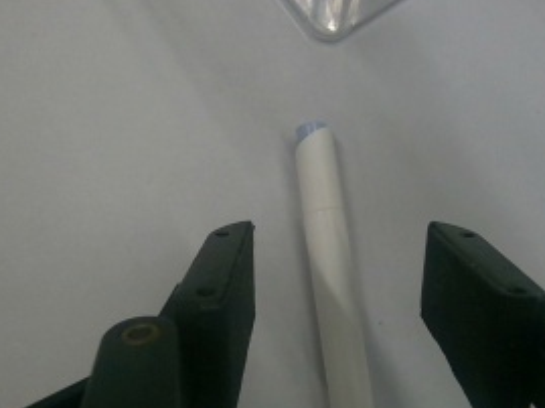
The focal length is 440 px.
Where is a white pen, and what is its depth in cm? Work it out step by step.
Location: (325, 228)
Endpoints: (314, 301), (356, 294)
Apparent size = sqrt((356 - 314)^2 + (301 - 294)^2) = 43 px
Actual size: about 1.3 cm
Depth = focal length * actual size / apparent size = 440 * 1.3 / 43 = 13.3 cm
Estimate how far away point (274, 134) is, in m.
0.150
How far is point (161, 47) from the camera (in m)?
0.153
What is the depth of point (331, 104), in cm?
15.3
